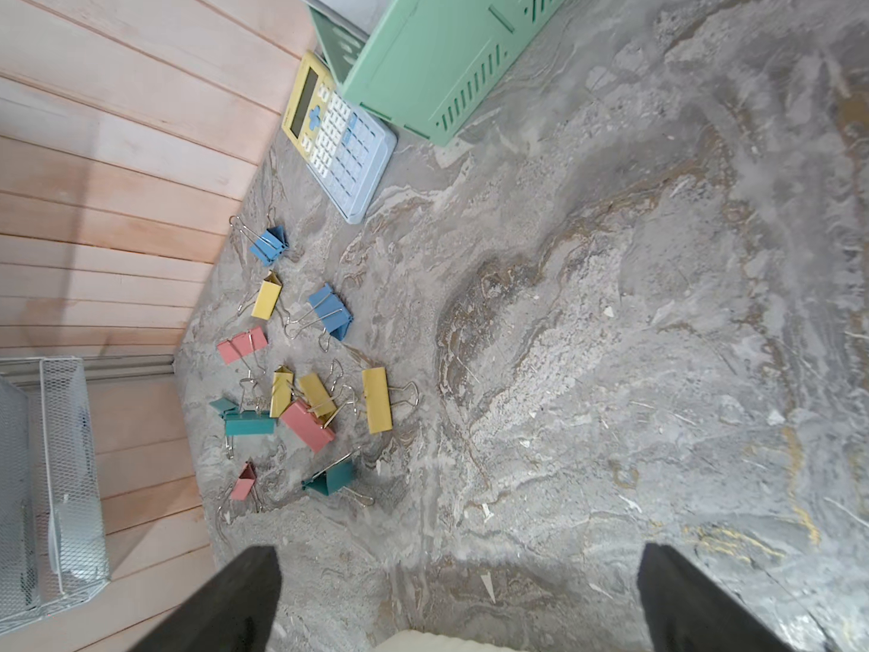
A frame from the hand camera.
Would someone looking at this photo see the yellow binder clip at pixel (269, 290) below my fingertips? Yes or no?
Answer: No.
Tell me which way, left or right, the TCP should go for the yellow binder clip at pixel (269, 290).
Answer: left
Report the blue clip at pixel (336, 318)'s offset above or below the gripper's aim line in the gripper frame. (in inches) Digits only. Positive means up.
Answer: -2.5
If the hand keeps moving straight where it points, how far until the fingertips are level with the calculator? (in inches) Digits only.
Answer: 12.8
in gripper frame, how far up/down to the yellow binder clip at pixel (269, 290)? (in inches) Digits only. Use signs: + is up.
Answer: -2.8
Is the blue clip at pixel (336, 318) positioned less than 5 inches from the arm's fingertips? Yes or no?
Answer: No.
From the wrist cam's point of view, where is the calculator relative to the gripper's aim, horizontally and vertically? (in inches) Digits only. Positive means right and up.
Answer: (-4.2, 3.0)
